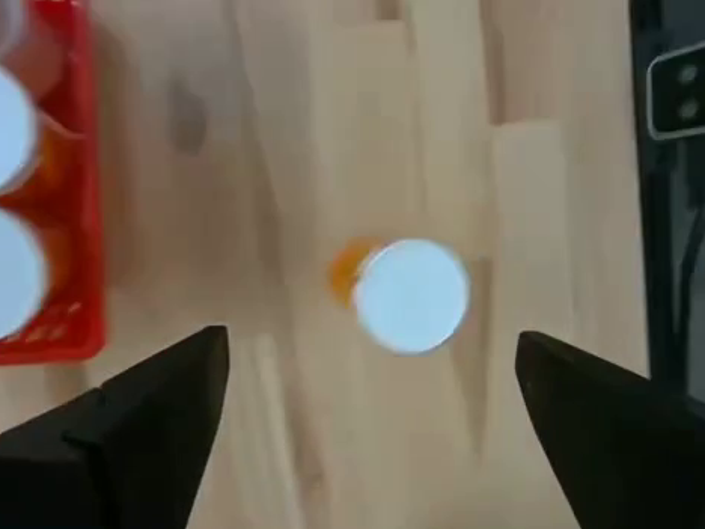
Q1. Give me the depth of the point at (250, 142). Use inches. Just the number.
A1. 9.1

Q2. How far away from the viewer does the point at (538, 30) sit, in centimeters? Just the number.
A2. 26.8

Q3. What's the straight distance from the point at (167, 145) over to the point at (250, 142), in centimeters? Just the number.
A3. 3.8

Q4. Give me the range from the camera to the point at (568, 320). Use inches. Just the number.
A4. 11.4

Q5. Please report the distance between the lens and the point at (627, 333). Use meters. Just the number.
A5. 0.303

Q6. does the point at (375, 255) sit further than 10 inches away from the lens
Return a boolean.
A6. False

